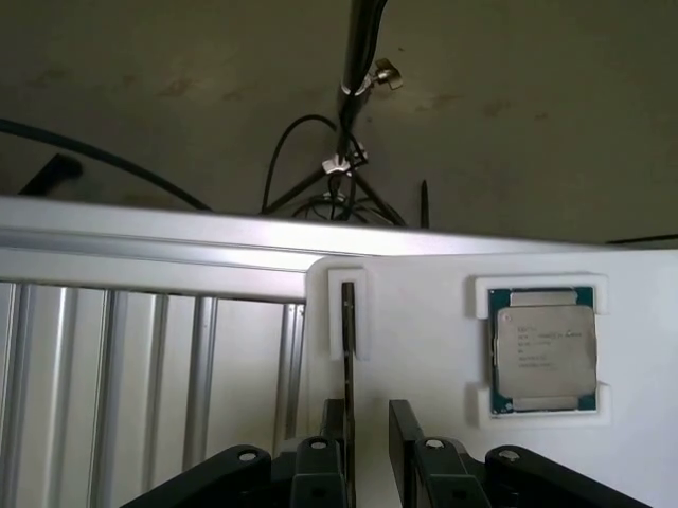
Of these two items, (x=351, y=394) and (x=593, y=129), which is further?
(x=593, y=129)

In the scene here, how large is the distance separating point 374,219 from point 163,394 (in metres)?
0.773

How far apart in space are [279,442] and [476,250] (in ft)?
0.409

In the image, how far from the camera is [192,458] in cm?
18.6

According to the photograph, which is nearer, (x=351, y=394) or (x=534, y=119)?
(x=351, y=394)

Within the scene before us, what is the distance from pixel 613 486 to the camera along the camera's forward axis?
18.2 centimetres

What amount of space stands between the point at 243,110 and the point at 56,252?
0.927 meters

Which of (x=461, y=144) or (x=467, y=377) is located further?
(x=461, y=144)

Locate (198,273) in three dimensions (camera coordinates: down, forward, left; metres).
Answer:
(0.006, 0.186, 0.062)

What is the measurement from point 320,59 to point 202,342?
3.326 feet

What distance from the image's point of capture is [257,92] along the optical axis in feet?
3.388

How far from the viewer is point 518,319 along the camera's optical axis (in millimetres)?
170

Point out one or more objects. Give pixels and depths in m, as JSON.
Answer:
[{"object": "white tray", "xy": [424, 318], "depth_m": 0.179}, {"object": "processor chip", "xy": [542, 350], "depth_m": 0.170}]

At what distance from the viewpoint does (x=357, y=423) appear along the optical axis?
17.7 centimetres

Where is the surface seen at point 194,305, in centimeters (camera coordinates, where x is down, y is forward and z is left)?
(2.1, 18.7, 6.5)

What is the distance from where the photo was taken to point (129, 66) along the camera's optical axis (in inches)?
40.20

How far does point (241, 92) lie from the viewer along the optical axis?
103.1cm

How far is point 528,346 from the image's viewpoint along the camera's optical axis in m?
0.170
